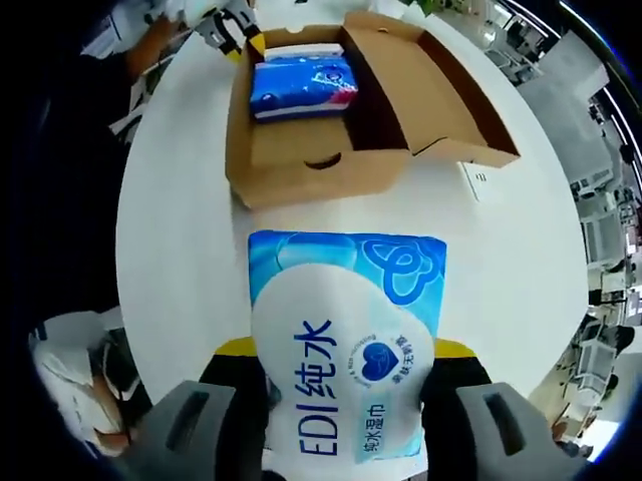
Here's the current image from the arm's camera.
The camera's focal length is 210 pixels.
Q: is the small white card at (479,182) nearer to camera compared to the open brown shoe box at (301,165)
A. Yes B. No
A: B.
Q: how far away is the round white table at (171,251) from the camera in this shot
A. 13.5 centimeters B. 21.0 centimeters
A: B.
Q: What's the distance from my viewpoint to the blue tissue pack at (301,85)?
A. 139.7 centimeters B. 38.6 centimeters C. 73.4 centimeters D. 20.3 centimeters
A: D.
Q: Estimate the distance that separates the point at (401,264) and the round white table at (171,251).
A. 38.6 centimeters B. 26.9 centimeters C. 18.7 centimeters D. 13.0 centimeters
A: B.
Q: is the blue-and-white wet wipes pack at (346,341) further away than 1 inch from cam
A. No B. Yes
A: B.
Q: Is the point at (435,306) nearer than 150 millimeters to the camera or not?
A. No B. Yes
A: B.
